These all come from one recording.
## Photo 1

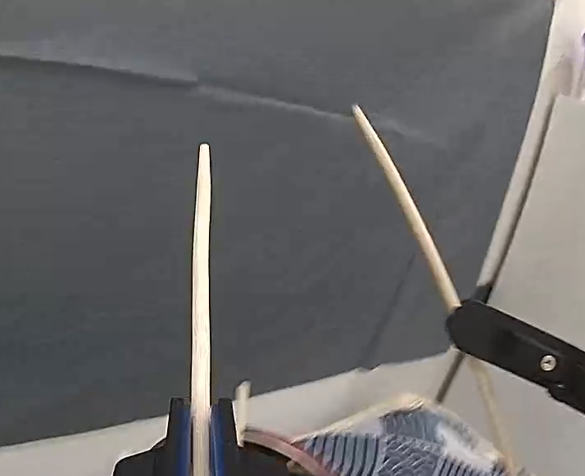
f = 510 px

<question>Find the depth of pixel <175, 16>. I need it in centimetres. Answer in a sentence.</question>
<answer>I'd say 31.1 cm.</answer>
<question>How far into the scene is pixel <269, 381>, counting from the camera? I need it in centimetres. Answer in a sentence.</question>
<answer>That's 54.4 cm.</answer>
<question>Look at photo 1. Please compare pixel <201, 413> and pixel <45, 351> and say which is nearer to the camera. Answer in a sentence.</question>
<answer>That would be pixel <201, 413>.</answer>
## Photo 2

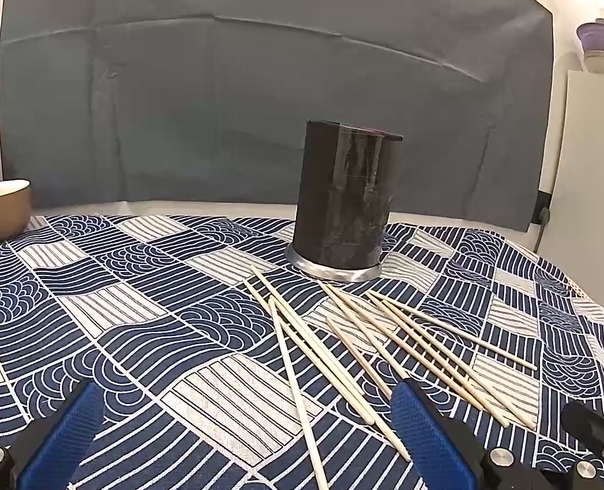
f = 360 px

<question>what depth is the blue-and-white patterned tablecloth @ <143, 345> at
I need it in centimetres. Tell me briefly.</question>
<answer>Approximately 23.0 cm.</answer>
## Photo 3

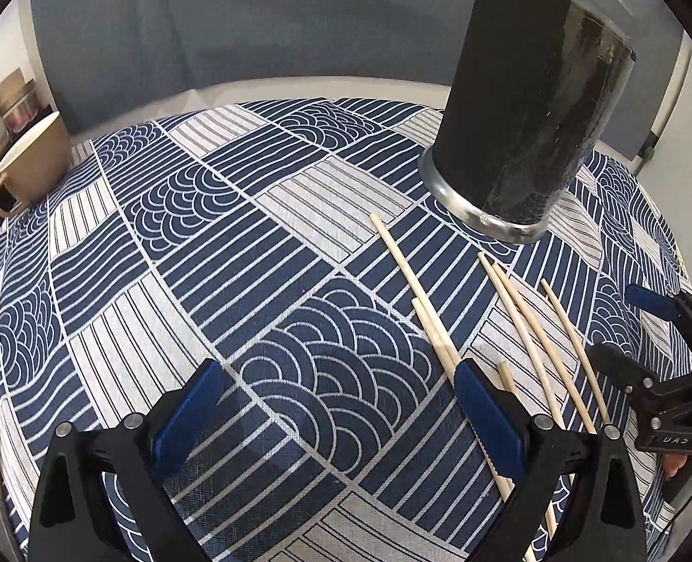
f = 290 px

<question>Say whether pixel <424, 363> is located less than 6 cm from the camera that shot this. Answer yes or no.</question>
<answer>No</answer>
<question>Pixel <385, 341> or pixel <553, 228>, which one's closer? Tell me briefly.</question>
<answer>Pixel <385, 341>.</answer>
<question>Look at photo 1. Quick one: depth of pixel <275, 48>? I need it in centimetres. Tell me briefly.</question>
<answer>Roughly 37.5 cm.</answer>
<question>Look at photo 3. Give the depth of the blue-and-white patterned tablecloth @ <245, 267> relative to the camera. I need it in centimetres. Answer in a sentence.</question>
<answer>It's roughly 14.4 cm from the lens.</answer>
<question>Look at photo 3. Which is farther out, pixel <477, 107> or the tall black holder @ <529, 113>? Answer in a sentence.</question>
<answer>Pixel <477, 107> is further.</answer>
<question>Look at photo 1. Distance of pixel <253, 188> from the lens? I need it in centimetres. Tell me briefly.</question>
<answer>About 41.6 cm from the camera.</answer>
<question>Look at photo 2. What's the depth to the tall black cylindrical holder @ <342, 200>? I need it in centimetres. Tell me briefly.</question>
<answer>Roughly 36.6 cm from the viewpoint.</answer>
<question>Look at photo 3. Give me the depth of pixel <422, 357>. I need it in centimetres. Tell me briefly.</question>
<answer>Roughly 12.8 cm.</answer>
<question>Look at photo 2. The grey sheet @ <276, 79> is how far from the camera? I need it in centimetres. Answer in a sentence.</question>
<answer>That's 53.6 cm.</answer>
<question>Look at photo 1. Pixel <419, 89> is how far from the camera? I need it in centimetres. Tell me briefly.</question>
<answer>Roughly 51.4 cm from the viewpoint.</answer>
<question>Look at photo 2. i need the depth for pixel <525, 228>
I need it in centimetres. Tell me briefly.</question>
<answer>About 81.3 cm from the camera.</answer>
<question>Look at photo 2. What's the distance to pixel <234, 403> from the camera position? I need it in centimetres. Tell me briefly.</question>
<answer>Somewhere near 19.7 cm.</answer>
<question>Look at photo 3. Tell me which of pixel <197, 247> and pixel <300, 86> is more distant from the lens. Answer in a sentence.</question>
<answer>The more distant is pixel <300, 86>.</answer>
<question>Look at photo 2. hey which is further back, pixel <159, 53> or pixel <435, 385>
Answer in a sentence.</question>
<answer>The farther one is pixel <159, 53>.</answer>
